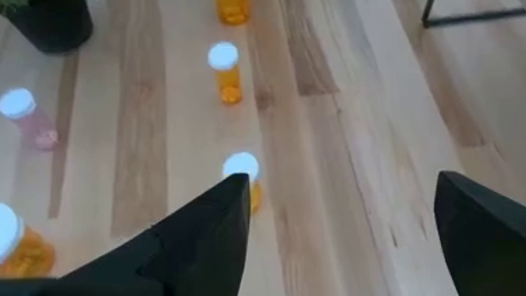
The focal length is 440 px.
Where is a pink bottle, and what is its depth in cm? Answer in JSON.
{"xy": [18, 108], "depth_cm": 35.8}
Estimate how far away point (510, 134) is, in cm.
42.2
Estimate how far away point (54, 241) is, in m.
0.36
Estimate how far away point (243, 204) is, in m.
0.10
